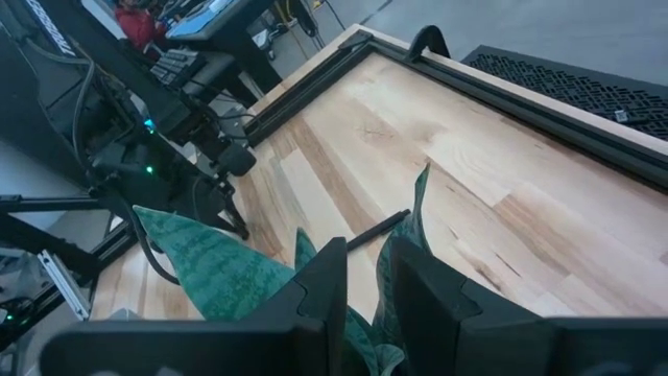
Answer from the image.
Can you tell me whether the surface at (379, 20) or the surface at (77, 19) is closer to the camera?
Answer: The surface at (77, 19)
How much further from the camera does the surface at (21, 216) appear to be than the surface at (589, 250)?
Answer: 0.342 m
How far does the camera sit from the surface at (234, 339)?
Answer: 0.036 m
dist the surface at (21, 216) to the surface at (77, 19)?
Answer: 0.393 m
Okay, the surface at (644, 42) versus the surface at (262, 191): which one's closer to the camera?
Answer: The surface at (262, 191)
